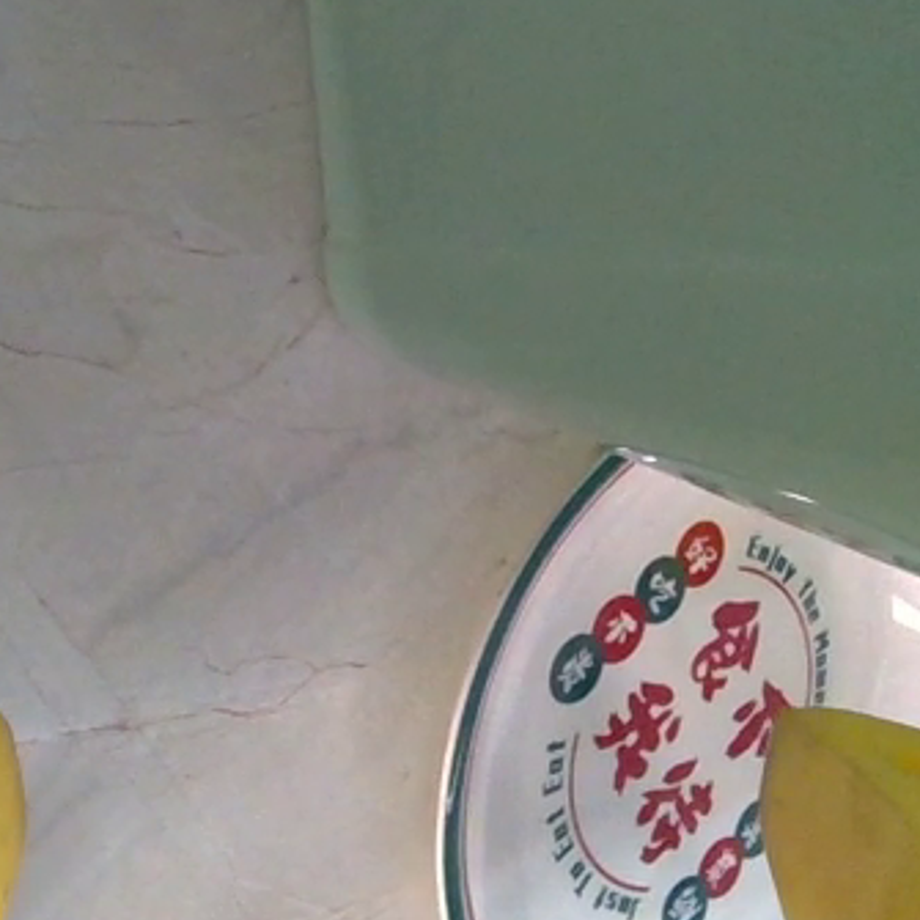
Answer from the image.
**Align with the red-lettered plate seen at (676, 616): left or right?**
Right

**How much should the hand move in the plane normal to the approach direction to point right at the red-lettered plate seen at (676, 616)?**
Right 7.2 cm, then down 10.2 cm

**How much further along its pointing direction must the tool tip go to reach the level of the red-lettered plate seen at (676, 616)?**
14.4 cm

